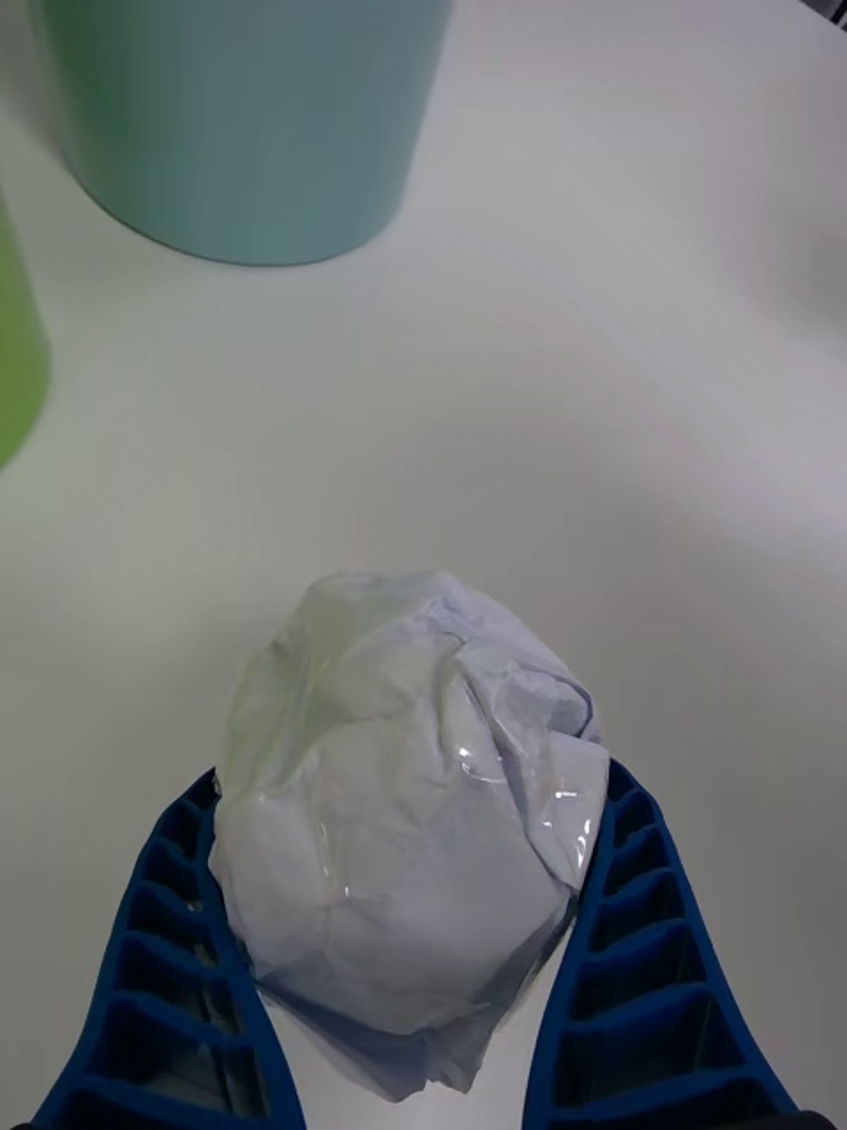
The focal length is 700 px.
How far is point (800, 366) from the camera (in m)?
0.343
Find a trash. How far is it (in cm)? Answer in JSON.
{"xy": [410, 806], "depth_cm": 9.8}
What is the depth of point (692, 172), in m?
0.395
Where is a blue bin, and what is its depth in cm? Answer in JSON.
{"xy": [247, 124], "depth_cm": 23.2}
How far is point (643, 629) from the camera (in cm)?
25.6
